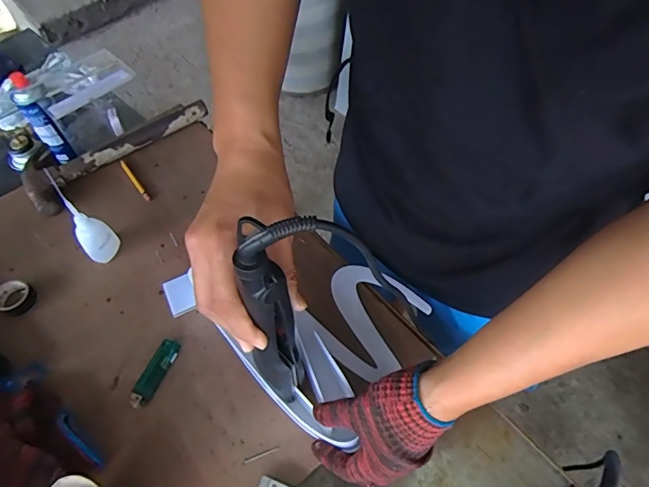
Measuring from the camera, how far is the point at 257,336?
0.346 m

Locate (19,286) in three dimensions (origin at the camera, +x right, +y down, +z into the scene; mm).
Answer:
(-396, 57, 596)

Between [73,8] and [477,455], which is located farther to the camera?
[73,8]

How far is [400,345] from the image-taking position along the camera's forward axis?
1.794 ft

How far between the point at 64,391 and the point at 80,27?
2.329 m

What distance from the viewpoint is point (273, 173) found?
0.357m

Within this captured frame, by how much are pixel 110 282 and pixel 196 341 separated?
15.8 cm

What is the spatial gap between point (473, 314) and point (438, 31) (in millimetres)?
389

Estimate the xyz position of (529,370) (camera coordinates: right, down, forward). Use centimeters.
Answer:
(15.9, 9.8, 35.0)

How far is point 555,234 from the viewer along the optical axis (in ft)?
1.390

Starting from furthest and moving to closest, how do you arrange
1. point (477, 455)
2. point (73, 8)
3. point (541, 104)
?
point (73, 8), point (477, 455), point (541, 104)

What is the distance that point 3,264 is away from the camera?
629 millimetres

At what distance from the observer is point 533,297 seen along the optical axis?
35.8cm

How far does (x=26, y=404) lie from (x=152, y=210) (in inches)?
11.63

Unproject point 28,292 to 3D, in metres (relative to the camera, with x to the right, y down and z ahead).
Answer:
(-0.383, 0.063, 0.592)

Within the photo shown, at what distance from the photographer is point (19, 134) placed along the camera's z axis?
0.767m

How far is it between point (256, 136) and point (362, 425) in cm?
26.8

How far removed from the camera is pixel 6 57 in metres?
1.180

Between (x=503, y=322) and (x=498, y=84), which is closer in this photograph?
(x=498, y=84)

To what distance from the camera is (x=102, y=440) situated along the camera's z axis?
1.596ft

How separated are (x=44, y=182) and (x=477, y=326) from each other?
25.25 inches

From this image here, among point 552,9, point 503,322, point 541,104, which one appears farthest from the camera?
point 503,322

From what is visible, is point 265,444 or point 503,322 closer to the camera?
point 503,322
